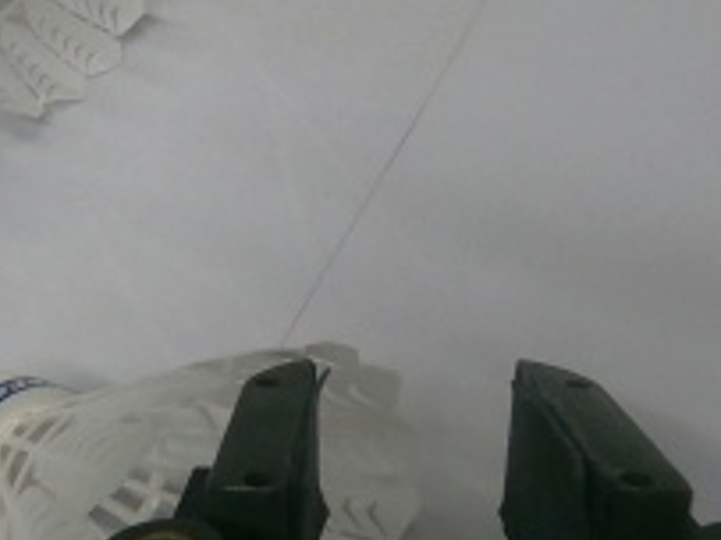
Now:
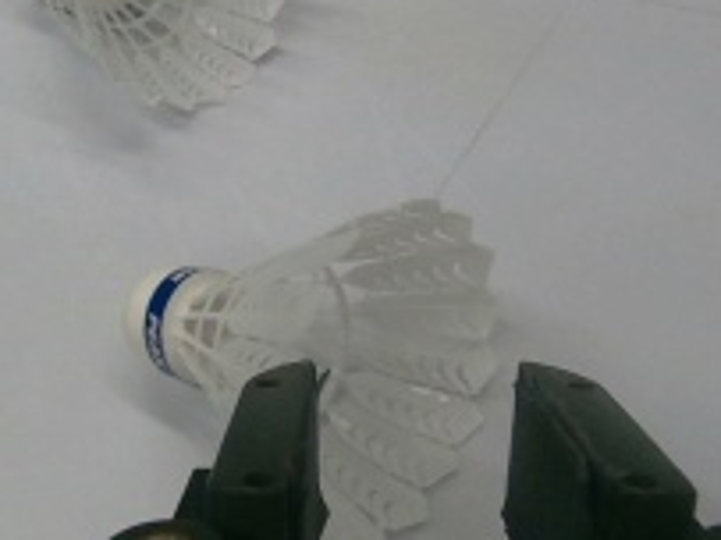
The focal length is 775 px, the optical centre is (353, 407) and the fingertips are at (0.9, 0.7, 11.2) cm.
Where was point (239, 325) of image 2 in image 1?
[45, 471]
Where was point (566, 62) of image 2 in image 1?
[521, 19]
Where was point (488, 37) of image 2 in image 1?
out of view
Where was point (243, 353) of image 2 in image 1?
[36, 508]
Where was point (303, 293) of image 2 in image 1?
[148, 434]
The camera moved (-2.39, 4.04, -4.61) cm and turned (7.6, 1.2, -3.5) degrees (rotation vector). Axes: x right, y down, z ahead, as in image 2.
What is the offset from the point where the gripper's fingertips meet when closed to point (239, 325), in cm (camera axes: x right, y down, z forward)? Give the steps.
Same point in image 1: (45, 471)
Lens distortion: small
Corrected for the turn = (45, 471) rotated by (-7.6, -1.2, 3.5) degrees = (13, 557)
Parallax in y = 557 - 325 = 232 px
Pixels from centre = 557 - 407 = 150 px
Depth = (focal length * move down - pixels from centre * move ahead) / parallax = (775 * 4.04 - 150 * (-4.61)) / 232 = (3131 - (-691.5)) / 232 = 3822.5 / 232 = 16.5 cm
Right of the camera = (x - centre x) * depth / focal length = (239 - 353) * 16.5 / 775 = -2.4 cm
Down from the camera = (y - centre y) * depth / focal length = (325 - 407) * 16.5 / 775 = -1.7 cm
Offset = (right, down, depth) - fingertips = (-2.4, -1.7, 16.5) - (0.9, 0.7, 11.2) = (-3.3, -2.4, 5.3) cm
If I closed now, would that point be between the fingertips? no
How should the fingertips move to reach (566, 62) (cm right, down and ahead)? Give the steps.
Same point in image 1: (521, 19)
Lens distortion: small
Corrected for the turn = (521, 19) rotated by (-7.6, -1.2, 3.5) degrees = (515, 151)
Parallax in y = 151 - 62 = 89 px
Pixels from centre = 151 - 407 = -256 px
Depth = (focal length * move down - pixels from centre * move ahead) / parallax = (775 * 4.04 - (-256) * (-4.61)) / 89 = (3131 - 1180.16) / 89 = 1950.84 / 89 = 21.9 cm
Right of the camera ~ 6.1 cm
Down from the camera ~ -9.9 cm
Offset = (right, down, depth) - fingertips = (6.1, -9.9, 21.9) - (0.9, 0.7, 11.2) = (5.2, -10.6, 10.7) cm
If I closed now, would that point be between the fingertips? no
